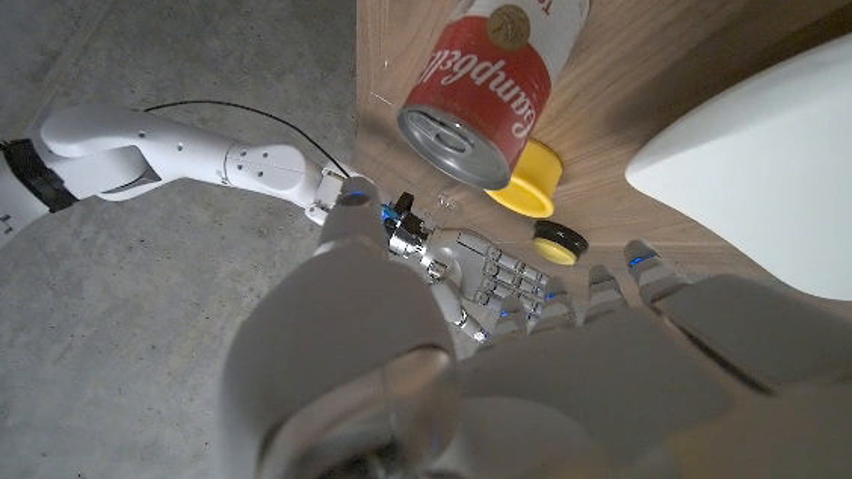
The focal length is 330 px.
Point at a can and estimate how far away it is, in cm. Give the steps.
Position in the image: (493, 70)
Edge pixels: (442, 32), (551, 86)
Span in the image = sqrt((551 - 442)^2 + (86 - 32)^2) = 122 px
Actual span ≈ 5.8 cm
Depth = focal length * actual span / span in the image = 330 * 5.8 / 122 = 15.7 cm
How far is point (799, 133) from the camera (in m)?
0.165
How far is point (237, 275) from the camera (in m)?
0.902
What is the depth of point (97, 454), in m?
0.820
